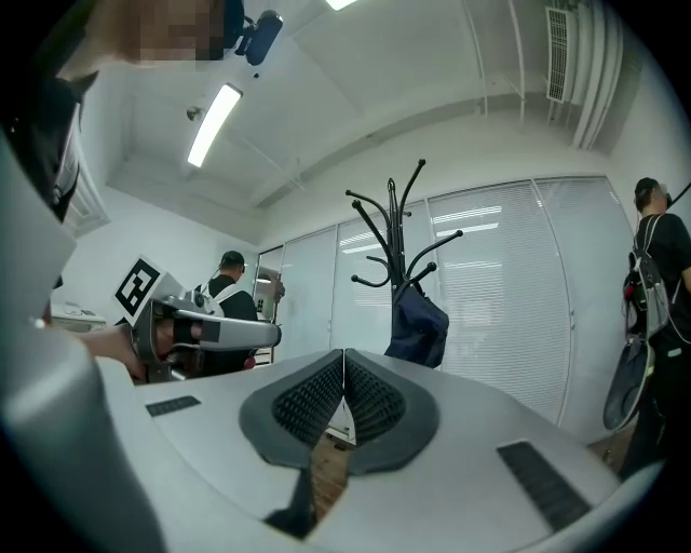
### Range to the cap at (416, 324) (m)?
0.30 metres

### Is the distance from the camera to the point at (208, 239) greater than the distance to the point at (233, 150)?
Yes

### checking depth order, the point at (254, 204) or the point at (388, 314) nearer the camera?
The point at (388, 314)

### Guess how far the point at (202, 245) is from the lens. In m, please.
2.20 metres

